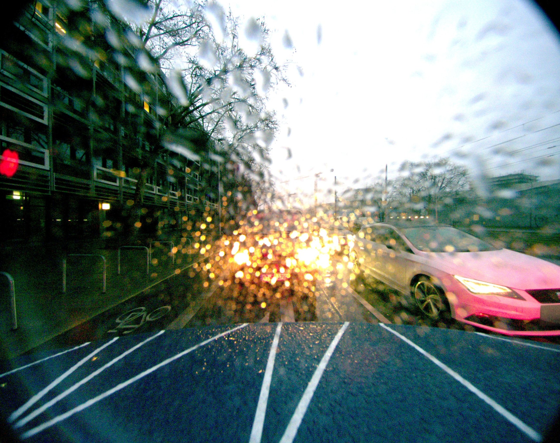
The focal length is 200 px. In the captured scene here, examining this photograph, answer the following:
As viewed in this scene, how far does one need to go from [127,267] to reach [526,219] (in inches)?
2093

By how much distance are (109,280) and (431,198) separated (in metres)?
79.1

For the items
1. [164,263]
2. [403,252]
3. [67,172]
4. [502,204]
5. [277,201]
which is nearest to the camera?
[403,252]

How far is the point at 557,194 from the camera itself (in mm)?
29059

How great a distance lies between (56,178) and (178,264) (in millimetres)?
10464

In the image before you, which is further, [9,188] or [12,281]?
[9,188]

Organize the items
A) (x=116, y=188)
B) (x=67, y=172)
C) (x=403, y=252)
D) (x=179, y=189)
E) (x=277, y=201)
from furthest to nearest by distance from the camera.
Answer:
1. (x=277, y=201)
2. (x=179, y=189)
3. (x=116, y=188)
4. (x=67, y=172)
5. (x=403, y=252)

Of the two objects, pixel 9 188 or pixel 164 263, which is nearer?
pixel 164 263

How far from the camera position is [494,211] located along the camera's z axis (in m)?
37.9

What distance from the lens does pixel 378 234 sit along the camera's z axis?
15.8 feet

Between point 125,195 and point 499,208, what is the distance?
58.0 meters

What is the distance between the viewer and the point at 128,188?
17112 mm

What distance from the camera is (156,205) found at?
69.6 ft

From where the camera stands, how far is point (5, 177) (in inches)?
394

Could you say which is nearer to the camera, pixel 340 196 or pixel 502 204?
pixel 340 196

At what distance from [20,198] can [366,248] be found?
2151 centimetres

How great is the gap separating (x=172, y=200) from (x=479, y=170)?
7562 cm

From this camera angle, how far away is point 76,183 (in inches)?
495

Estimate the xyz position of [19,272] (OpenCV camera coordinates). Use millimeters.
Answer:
(-8672, 1597, 6516)

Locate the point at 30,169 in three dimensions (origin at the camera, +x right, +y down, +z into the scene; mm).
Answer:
(-13998, -2998, 10985)

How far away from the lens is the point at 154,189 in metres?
20.8

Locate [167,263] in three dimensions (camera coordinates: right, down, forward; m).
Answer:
(-4.65, 1.63, 8.08)

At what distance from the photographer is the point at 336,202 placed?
3349 cm
